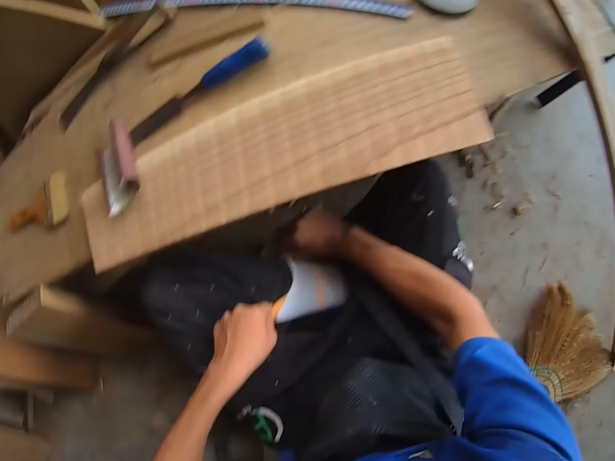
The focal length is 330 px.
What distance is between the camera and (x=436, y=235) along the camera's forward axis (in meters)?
0.41

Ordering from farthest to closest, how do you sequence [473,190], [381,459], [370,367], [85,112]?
[473,190]
[85,112]
[370,367]
[381,459]

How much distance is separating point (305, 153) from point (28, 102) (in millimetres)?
672

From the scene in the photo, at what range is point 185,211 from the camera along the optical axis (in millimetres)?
351

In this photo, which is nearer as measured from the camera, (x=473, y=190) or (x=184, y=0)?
(x=184, y=0)

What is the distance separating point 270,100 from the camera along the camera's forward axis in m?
0.34

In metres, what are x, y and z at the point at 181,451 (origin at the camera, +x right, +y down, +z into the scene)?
(-0.131, 0.241, 0.275)

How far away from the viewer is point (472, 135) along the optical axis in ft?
1.03

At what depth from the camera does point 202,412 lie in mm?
299

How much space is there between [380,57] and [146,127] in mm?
293

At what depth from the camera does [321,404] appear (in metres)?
0.30

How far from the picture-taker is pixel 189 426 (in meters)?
0.29

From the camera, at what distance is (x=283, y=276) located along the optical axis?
1.510 ft

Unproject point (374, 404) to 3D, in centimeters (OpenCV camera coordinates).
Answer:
(6.6, 16.5, 27.6)

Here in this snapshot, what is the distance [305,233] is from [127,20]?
16.82 inches

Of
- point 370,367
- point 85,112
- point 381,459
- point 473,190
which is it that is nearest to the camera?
point 381,459

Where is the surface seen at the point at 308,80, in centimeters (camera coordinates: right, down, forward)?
(0.3, -16.3, 33.0)

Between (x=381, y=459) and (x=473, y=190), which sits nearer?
(x=381, y=459)

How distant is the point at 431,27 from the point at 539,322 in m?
0.56

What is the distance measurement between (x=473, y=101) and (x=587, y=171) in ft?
1.56

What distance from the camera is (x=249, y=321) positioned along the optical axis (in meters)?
0.37

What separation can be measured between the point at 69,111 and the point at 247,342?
43.4 centimetres

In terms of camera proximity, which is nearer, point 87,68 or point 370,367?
point 370,367
